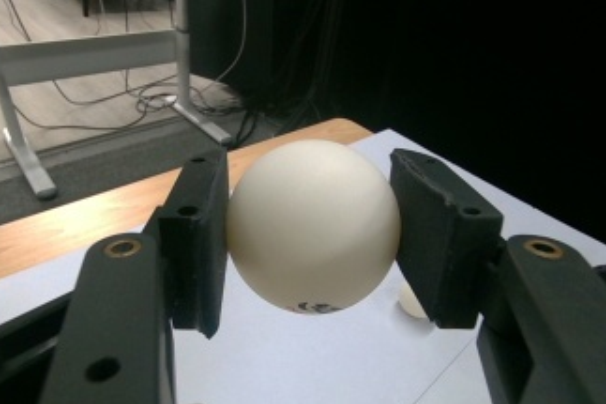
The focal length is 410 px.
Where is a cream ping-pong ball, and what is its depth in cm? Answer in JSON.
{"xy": [312, 222], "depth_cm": 9.8}
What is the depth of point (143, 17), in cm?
301.5
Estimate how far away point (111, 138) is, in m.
1.886
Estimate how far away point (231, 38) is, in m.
1.933
